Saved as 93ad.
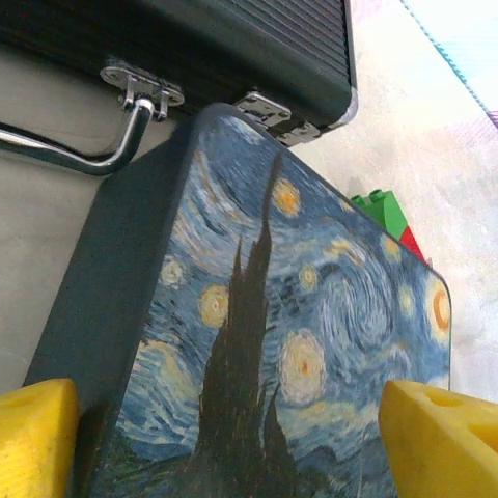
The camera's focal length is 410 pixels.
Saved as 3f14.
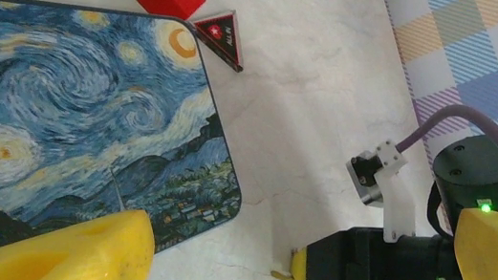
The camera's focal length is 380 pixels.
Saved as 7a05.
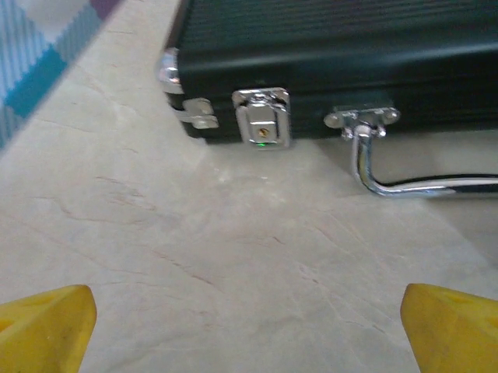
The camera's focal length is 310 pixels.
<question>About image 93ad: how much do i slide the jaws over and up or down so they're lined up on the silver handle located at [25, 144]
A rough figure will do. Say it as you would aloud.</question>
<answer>Left by seven centimetres, up by four centimetres.</answer>
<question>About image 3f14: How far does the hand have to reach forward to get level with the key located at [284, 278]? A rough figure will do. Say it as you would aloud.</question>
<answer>Fifteen centimetres.</answer>
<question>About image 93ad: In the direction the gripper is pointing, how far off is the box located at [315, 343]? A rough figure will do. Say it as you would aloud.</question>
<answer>Four centimetres.</answer>
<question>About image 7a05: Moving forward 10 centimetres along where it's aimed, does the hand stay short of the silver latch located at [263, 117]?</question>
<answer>No.</answer>
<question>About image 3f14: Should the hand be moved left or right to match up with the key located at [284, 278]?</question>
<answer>Left.</answer>
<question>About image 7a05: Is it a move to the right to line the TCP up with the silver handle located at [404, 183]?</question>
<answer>Yes.</answer>
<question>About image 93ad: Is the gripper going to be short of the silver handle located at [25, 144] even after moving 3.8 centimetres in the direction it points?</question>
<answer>Yes.</answer>
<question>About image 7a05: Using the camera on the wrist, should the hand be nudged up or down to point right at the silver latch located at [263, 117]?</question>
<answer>Up.</answer>
